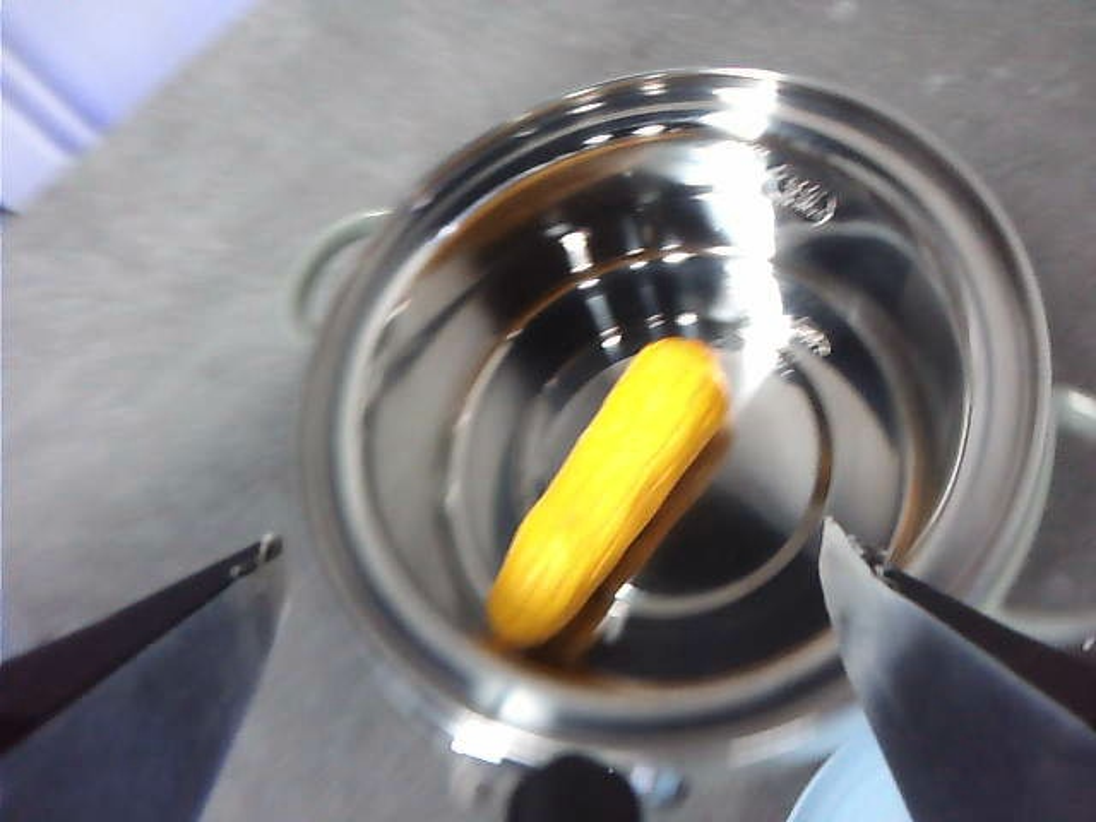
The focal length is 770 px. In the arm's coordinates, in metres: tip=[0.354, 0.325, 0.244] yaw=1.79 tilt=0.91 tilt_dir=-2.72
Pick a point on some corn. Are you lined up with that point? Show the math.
Corn: pixel (660, 415)
Going straight down, the gripper lands at: (684, 725)
Offset right in the picture ≈ 0.007 m (measured parallel to the ground, though from here the point appears left of the landing spot)
Offset up in the picture ≈ 0.094 m
Picture right, in the arm's axes = (cos(yaw), sin(yaw)) = (cos(1.79), sin(1.79)) = (-0.217, 0.976)
Picture up, in the arm's axes = (-sin(yaw), cos(yaw)) = (-0.976, -0.217)
Move = offset right × picture right + offset up × picture up = 0.007 × (-0.217, 0.976) + 0.094 × (-0.976, -0.217) = (-0.093, -0.014) m
New position = tip + move = (0.354, 0.325) + (-0.093, -0.014) = (0.261, 0.311) m
Length of the move = √((-0.093)² + (-0.014)²) = 0.094 m
Lined up (within 0.02 m)? 0.094 ≥ 0.02, so no
